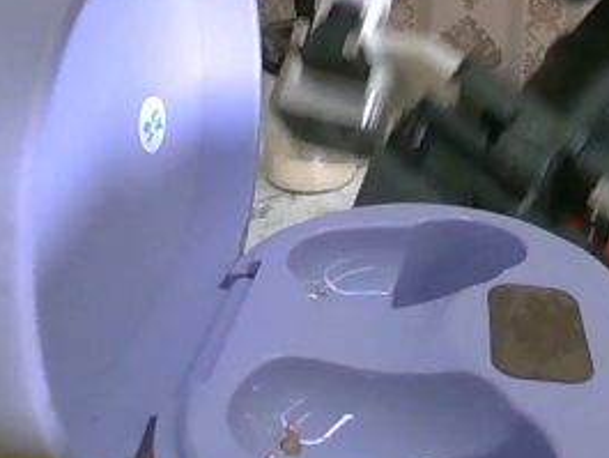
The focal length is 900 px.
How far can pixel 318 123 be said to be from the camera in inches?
11.75

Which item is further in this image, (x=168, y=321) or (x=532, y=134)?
(x=532, y=134)

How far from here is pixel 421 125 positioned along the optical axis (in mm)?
236

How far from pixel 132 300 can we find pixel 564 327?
3.9cm

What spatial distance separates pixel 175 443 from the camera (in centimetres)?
6.9

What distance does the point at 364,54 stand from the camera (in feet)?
0.92

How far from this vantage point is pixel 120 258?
0.08 metres

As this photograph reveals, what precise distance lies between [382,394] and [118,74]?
0.04 metres

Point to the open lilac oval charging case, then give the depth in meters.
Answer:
[424,415], 0.072 meters

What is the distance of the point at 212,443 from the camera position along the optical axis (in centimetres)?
6.6

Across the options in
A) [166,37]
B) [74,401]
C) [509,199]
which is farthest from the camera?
[509,199]

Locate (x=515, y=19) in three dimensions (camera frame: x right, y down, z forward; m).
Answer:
(0.187, -0.185, 0.767)

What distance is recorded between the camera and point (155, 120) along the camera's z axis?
90 mm

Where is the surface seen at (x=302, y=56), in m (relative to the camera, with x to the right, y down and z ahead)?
(-0.001, -0.056, 0.287)

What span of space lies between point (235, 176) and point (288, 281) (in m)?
0.02

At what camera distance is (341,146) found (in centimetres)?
30.5

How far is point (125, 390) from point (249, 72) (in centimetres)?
3.9

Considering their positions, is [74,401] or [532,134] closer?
[74,401]
